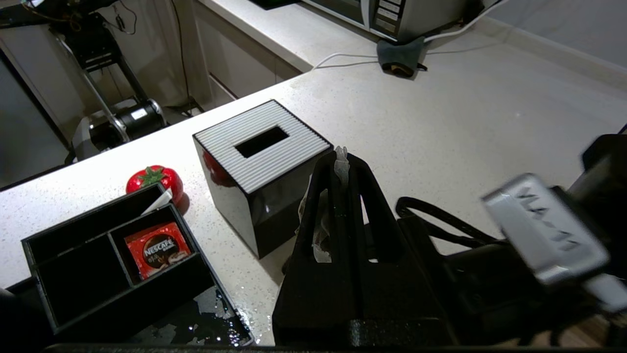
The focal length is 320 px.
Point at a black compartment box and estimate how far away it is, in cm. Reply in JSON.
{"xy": [101, 304], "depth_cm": 35.1}
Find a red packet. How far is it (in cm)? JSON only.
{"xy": [157, 245], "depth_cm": 41.7}
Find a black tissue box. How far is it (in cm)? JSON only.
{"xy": [260, 150], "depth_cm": 43.1}
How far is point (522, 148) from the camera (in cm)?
65.1
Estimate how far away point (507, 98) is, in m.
0.763
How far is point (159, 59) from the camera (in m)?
1.685
